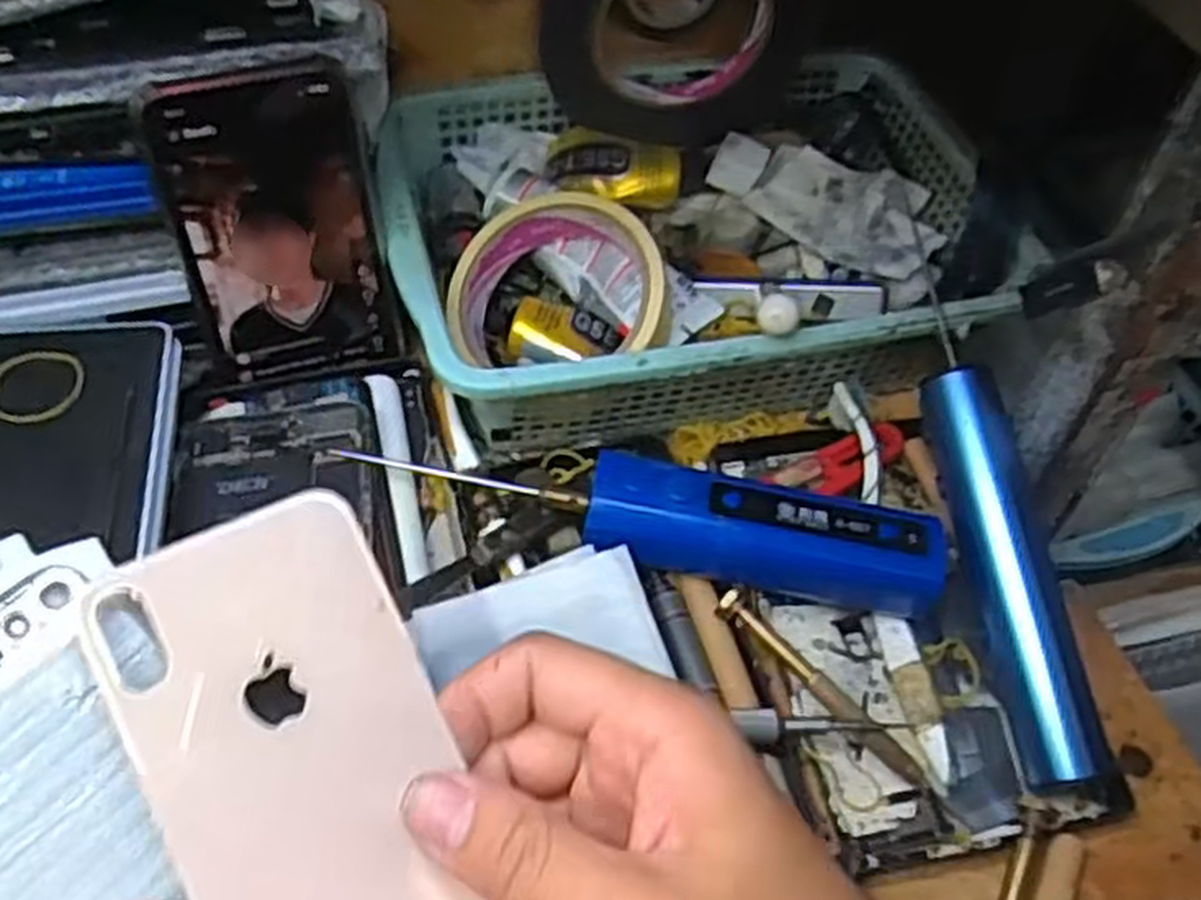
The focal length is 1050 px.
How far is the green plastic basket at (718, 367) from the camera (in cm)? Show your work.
Opposite edges: (393, 282), (975, 184)
True span parallel to the image plane ~ 26.3 cm
Apparent span = sqrt((975 - 393)**2 + (282 - 184)**2) = 590 px
Depth = focal length * true span / apparent span = 1050 * 26.3 / 590 = 46.8 cm
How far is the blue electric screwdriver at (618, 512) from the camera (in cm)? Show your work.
Opposite edges: (334, 453), (946, 578)
True span parallel to the image plane ~ 23.0 cm
Apparent span = sqrt((946 - 334)**2 + (578 - 453)**2) = 625 px
Depth = focal length * true span / apparent span = 1050 * 23.0 / 625 = 38.6 cm
